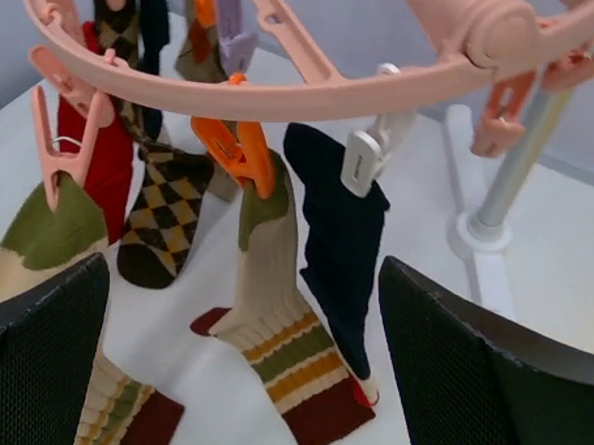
Flicking between left and right images of a stereo camera here, which would appear to jump less: the red sock at pixel (x=107, y=172) or the tan sock at pixel (x=47, y=238)? -> the red sock
Does reaching the argyle sock at pixel (x=165, y=213) with the camera take a longer move than reaching the tan sock at pixel (x=47, y=238)? -> yes
If I add a logo on one half, which half keeps it off the tan sock at pixel (x=47, y=238), right or left? -> right
